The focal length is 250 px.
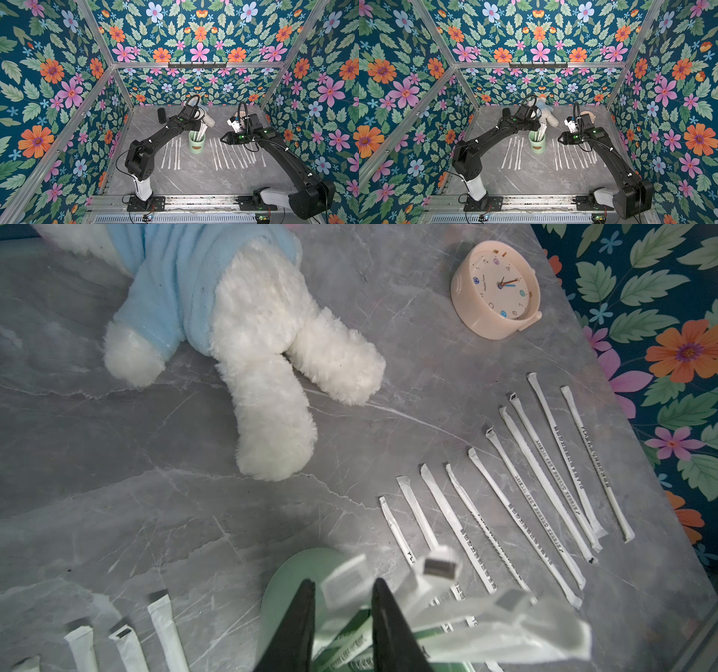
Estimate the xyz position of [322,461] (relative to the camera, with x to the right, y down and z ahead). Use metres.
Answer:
(-0.027, 0.013, 0.273)

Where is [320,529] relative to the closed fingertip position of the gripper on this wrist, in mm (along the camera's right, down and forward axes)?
(-28, 27, 164)

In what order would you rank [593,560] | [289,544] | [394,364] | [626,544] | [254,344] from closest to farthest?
[254,344]
[289,544]
[394,364]
[593,560]
[626,544]

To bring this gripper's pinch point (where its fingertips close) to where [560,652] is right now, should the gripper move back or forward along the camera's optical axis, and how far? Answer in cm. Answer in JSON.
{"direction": "back", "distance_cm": 1.9}

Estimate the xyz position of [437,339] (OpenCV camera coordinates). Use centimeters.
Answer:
(12.7, -14.5, 35.2)

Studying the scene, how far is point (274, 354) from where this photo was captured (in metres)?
0.21

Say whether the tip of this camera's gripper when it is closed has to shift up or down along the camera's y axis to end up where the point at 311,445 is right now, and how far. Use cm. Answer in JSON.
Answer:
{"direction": "up", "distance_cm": 5.4}

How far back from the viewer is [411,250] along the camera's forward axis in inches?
14.65

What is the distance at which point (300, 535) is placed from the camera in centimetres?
25.3

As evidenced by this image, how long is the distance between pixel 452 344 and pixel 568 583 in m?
0.34

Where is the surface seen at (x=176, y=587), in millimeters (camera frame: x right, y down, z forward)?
(-149, 113, 218)

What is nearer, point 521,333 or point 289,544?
point 289,544

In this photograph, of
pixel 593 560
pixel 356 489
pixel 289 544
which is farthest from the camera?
pixel 593 560

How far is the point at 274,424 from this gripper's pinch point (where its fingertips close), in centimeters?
14.9

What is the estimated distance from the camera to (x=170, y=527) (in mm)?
226

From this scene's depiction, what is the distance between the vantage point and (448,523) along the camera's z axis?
0.980 ft

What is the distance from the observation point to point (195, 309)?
0.597 feet

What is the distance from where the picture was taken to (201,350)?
20.4 cm

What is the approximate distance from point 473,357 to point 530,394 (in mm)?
107

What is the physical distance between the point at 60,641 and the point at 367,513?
0.878ft

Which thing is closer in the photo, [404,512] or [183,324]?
[183,324]

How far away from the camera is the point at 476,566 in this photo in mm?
296

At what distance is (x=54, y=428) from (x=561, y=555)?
571 mm

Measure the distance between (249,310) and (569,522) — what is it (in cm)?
45.2

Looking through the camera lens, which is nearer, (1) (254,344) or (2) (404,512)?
(1) (254,344)

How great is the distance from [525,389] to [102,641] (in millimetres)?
548

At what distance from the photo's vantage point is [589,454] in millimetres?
386
